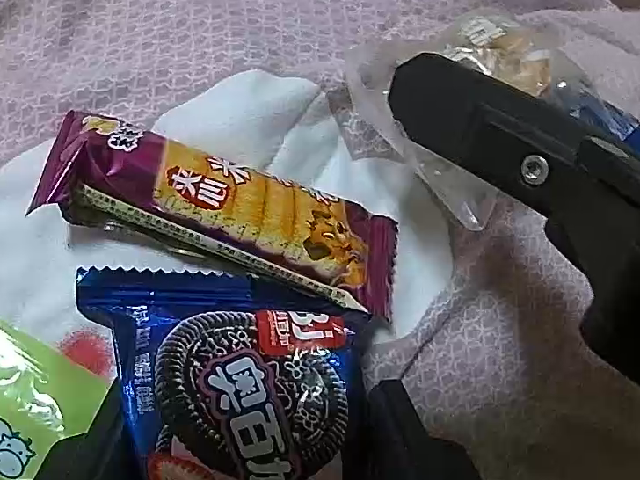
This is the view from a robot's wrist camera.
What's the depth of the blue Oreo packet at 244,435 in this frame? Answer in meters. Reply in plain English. The blue Oreo packet at 244,435 sits 0.10 m from the camera.
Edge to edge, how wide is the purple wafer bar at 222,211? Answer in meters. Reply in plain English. The true width of the purple wafer bar at 222,211 is 0.02 m.
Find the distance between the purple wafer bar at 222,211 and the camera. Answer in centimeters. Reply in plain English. Along the camera's viewing axis, the purple wafer bar at 222,211 is 12 cm out.
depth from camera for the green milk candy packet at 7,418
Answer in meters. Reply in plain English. The green milk candy packet at 7,418 has a depth from the camera of 0.11 m.
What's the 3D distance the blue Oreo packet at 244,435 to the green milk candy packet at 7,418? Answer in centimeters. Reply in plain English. Measured in 3D, the distance from the blue Oreo packet at 244,435 to the green milk candy packet at 7,418 is 6 cm.
